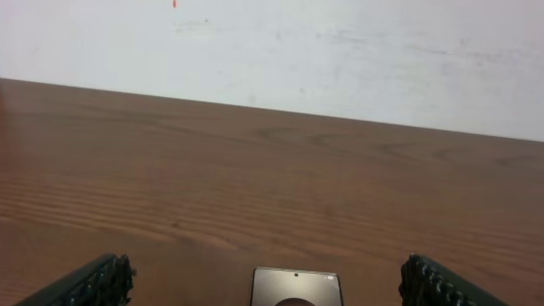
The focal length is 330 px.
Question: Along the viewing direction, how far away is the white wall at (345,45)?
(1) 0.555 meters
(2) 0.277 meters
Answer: 1

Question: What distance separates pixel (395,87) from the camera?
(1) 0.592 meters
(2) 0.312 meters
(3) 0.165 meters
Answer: 1

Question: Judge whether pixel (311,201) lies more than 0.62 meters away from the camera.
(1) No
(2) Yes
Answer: 1

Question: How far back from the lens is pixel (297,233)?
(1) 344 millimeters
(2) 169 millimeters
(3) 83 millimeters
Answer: 1

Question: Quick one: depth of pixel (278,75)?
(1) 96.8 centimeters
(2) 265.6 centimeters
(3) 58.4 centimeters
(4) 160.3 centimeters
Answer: 3

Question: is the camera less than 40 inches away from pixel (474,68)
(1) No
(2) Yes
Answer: 2

